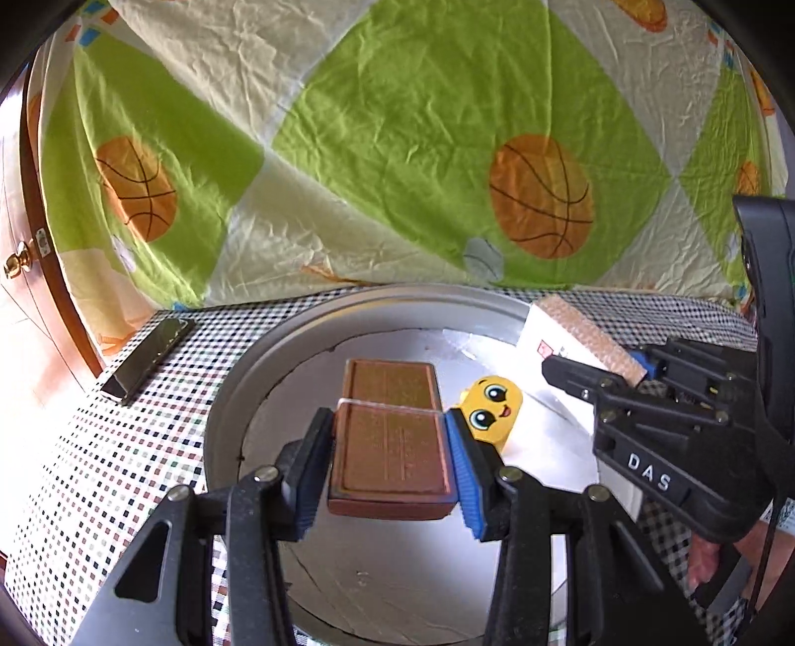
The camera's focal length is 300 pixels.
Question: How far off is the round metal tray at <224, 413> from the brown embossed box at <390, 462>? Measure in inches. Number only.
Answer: 5.2

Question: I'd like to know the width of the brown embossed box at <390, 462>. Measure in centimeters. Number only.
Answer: 4.0

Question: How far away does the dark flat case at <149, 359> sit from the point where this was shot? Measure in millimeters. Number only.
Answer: 292

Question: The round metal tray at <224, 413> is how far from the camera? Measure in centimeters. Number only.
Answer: 17.2

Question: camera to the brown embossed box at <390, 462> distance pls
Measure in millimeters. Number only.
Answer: 96

